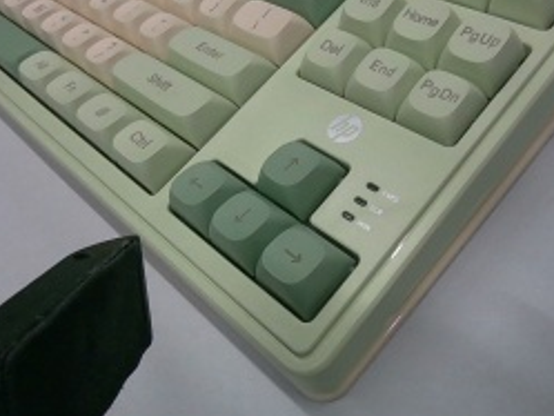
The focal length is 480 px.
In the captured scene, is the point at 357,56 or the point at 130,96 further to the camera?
the point at 130,96

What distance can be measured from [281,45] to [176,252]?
0.074 meters

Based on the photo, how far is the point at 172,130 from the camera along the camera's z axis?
6.15 inches

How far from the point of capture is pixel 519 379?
0.356ft

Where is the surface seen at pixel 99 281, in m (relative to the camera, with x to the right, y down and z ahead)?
(-0.028, 0.012, 0.080)

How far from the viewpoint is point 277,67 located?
0.158m

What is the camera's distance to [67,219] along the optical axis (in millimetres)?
182

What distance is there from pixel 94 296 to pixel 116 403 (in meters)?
0.074

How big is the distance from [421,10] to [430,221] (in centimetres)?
6.5

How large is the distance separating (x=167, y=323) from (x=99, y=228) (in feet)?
0.162

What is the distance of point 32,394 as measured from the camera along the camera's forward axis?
0.214 ft

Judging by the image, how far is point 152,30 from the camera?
0.583 feet

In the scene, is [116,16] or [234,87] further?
[116,16]

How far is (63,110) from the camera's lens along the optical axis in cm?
17.6

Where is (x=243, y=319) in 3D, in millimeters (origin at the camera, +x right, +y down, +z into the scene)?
(-8, 27, 116)

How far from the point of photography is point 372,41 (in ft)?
0.472

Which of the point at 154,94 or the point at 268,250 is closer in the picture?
the point at 268,250

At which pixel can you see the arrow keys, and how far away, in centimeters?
(263, 225), 12.1 centimeters
